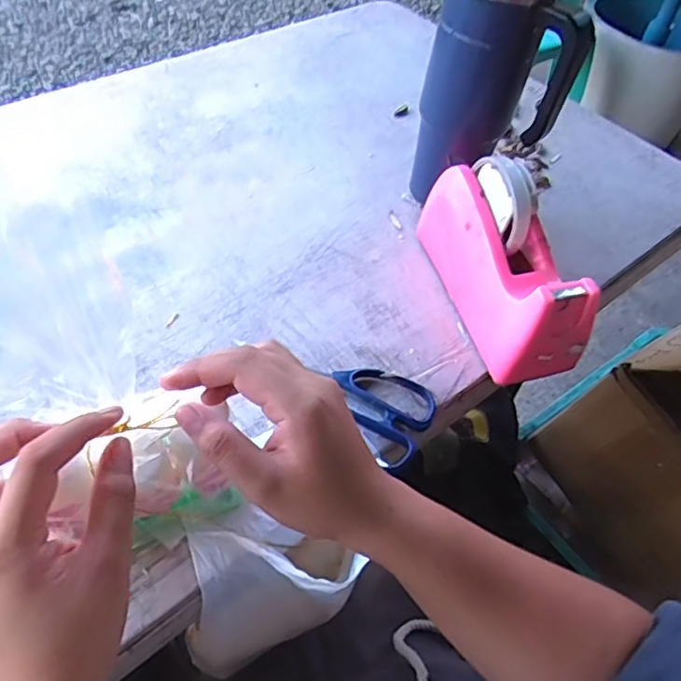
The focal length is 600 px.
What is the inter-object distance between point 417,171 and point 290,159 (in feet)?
0.459

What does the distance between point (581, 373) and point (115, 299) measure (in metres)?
1.196

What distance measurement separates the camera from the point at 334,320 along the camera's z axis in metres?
0.516

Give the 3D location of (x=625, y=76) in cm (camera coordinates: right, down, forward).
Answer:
(87.1, -80.5, 182.7)

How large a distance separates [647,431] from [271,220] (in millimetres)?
527

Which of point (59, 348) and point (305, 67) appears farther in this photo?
point (305, 67)

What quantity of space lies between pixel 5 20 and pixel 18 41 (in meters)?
0.157

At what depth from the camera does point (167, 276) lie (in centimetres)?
52.9

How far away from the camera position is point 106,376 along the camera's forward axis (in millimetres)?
461

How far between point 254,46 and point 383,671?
2.467 ft

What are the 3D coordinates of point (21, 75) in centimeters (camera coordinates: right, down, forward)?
(-104.6, -87.2, 196.4)

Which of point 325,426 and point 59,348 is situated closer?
point 325,426

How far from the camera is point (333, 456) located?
0.295 m

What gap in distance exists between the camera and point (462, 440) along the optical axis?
0.811 metres

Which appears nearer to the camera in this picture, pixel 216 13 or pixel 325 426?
pixel 325 426

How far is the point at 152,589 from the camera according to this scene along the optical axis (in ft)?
1.229

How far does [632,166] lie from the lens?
0.691 meters

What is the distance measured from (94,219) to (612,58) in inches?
70.80

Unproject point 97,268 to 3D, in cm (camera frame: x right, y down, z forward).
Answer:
(-21.3, -6.3, 52.4)

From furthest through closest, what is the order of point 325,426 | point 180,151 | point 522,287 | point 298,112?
point 298,112
point 180,151
point 522,287
point 325,426

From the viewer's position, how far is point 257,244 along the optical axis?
565 mm

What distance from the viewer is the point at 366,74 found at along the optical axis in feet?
2.587

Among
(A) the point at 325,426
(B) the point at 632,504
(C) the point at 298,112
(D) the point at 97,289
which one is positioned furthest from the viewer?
(B) the point at 632,504
